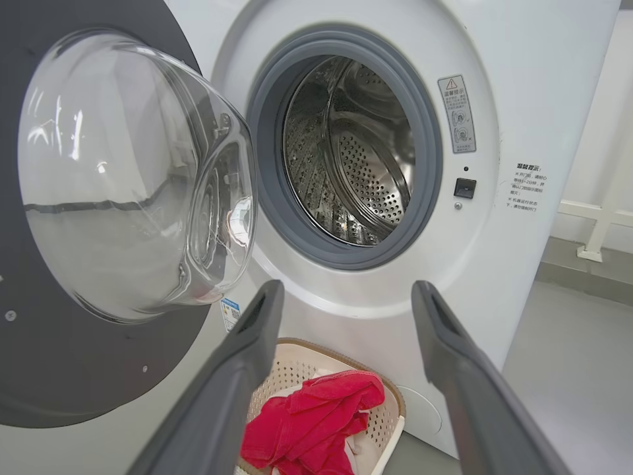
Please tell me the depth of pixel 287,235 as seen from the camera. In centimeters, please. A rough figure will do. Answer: About 57 centimeters
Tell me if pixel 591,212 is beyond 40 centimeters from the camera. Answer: Yes
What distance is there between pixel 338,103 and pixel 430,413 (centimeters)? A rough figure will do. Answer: About 64 centimeters
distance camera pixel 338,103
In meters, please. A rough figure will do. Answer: About 0.74 meters
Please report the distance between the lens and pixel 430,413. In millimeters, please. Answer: About 491 millimeters
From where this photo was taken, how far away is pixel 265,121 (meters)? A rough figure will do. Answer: About 0.53 meters
